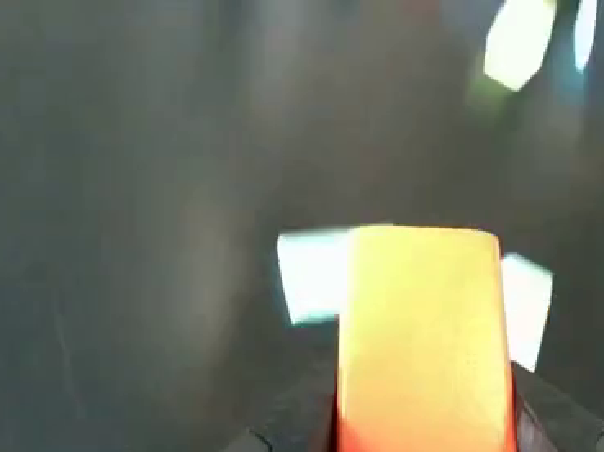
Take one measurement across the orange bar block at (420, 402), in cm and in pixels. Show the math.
True size: about 2.9 cm
Edge pixels: (338, 402), (511, 402)
Apparent size = 511 - 338 = 173 px
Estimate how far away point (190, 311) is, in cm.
24.8
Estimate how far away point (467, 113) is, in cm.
34.4
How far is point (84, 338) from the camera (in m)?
0.229
